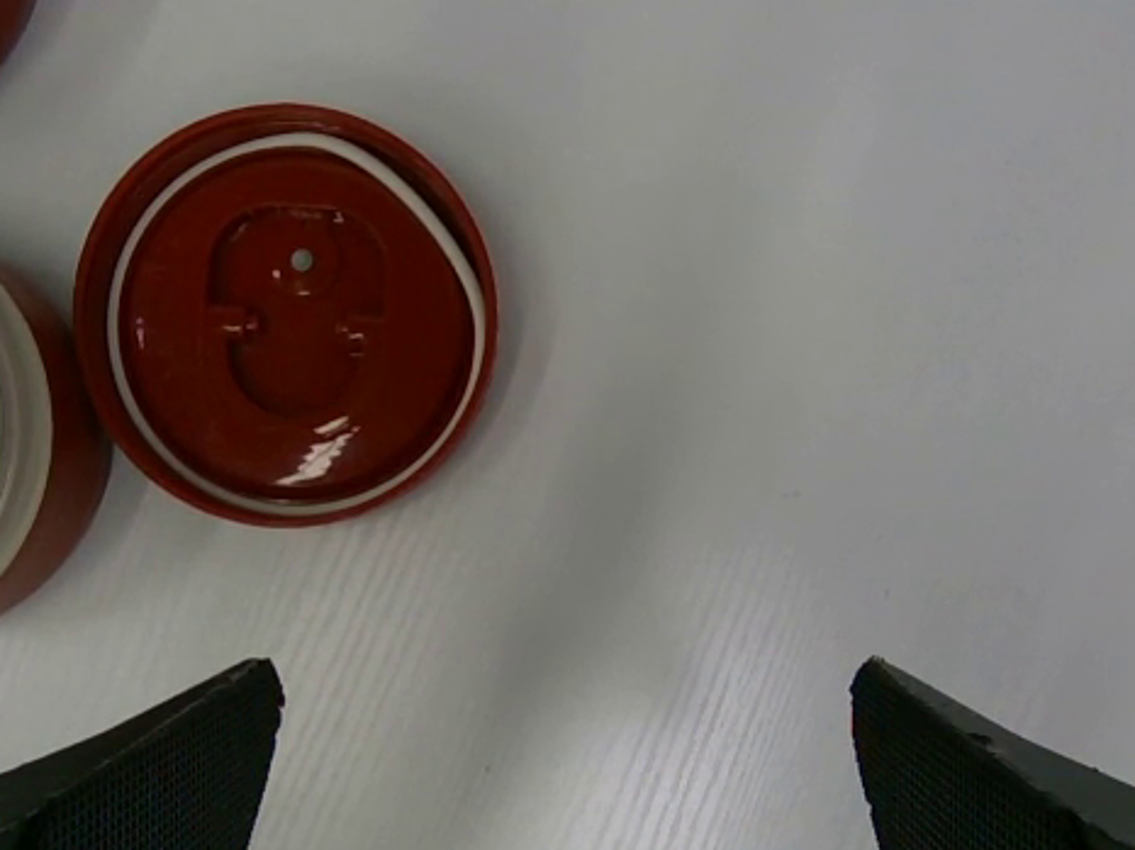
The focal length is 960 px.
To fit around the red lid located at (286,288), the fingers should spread 12 centimeters.
